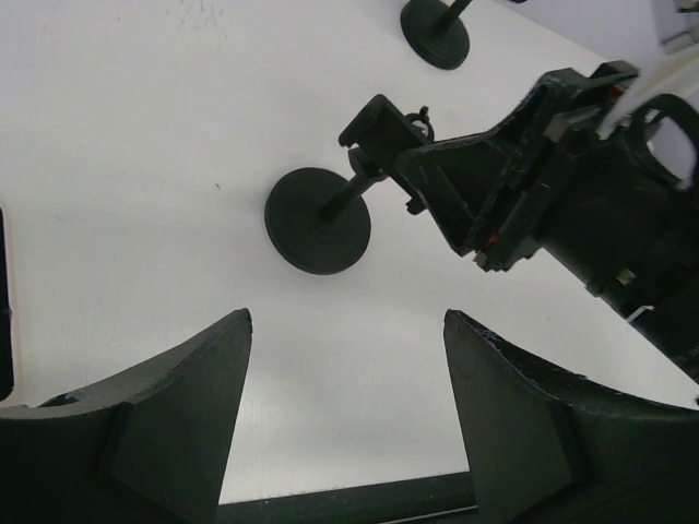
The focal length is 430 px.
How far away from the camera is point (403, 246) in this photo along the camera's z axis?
1.579ft

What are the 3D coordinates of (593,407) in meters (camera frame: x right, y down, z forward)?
(0.038, 0.022, 0.066)

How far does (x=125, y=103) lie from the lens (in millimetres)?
382

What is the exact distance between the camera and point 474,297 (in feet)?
1.672

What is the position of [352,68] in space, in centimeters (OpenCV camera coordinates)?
(-0.1, -24.4, 51.7)

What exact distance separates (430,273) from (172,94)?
1.061 feet

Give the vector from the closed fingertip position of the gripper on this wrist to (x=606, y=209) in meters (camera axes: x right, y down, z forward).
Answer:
(0.107, -0.042, 0.027)

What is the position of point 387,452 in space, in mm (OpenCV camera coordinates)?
(33, 176, 410)

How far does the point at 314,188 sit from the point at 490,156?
0.818ft

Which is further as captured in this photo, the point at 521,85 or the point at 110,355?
the point at 521,85

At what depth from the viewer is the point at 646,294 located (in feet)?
0.557

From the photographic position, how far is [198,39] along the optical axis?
1.419 feet

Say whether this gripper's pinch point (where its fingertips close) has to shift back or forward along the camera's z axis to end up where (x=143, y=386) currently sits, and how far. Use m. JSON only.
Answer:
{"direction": "back", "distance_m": 0.067}

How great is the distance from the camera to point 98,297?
1.093ft

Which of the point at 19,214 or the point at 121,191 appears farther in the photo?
the point at 121,191

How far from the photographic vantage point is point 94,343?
12.77 inches

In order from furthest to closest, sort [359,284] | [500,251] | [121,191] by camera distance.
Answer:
1. [359,284]
2. [121,191]
3. [500,251]

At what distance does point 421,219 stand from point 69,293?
354 mm

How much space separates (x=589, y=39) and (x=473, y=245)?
81.0 cm

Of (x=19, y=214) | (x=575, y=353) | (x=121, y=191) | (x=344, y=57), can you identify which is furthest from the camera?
(x=575, y=353)

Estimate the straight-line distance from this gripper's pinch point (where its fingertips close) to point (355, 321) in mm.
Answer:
283

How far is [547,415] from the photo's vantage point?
7.3 centimetres

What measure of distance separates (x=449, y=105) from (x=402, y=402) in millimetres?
396

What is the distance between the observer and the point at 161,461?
8.3cm

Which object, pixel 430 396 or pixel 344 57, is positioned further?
pixel 344 57

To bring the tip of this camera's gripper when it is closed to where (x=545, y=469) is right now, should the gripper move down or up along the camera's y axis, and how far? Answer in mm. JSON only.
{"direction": "down", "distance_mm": 18}

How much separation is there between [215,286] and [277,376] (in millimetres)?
96
